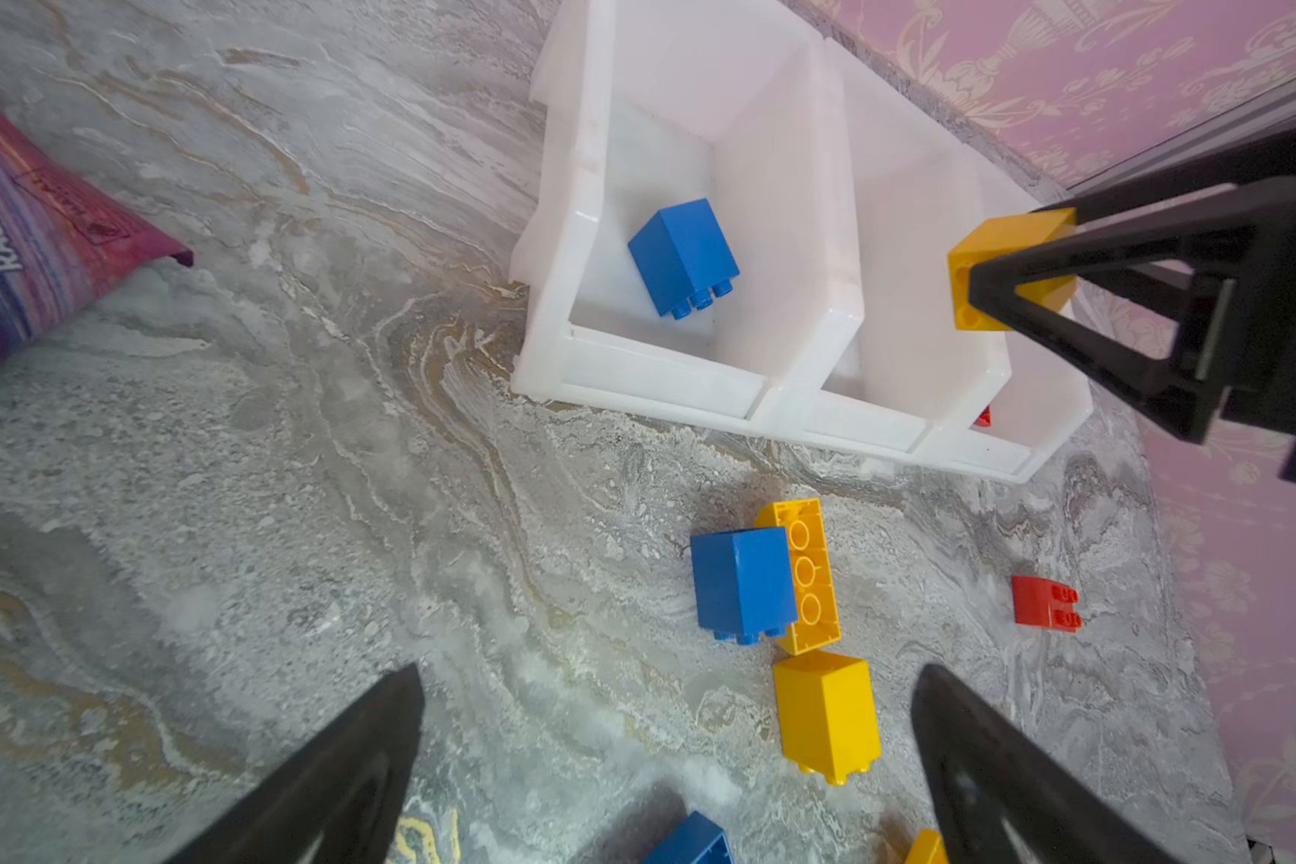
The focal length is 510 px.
[request] Which of the blue brick at (695,828) or the yellow cube at (820,683) sits with a smaller gap to the image's upper border? Return JSON.
[reply] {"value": "the yellow cube"}
[request] Once the picture is rotated 180 degrees, which would have the smaller top-origin y pixel value, the blue brick at (695,828) or the blue lego at (680,250)? Return JSON.
[reply] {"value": "the blue brick"}
